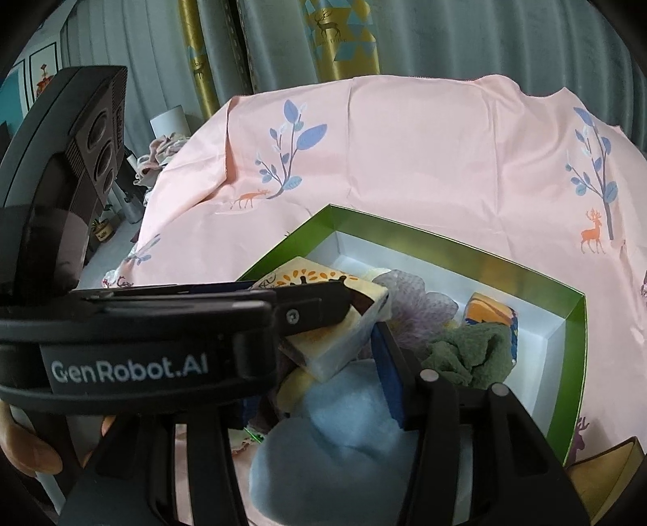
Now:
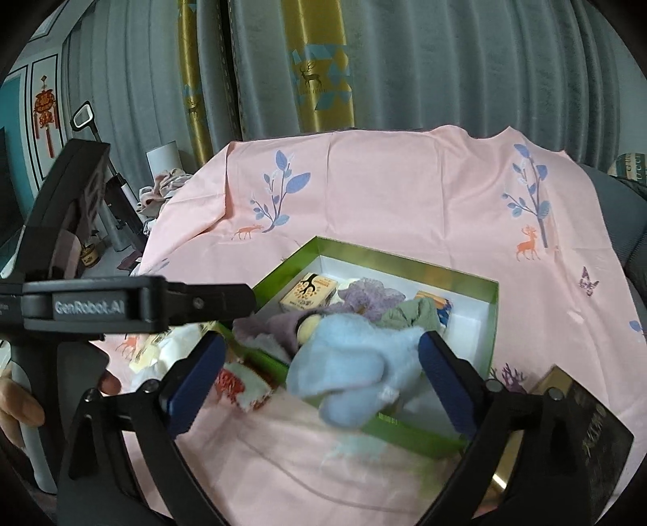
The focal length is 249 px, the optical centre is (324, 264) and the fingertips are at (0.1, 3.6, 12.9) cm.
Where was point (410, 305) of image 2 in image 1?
[471, 339]
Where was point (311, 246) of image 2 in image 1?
[324, 218]
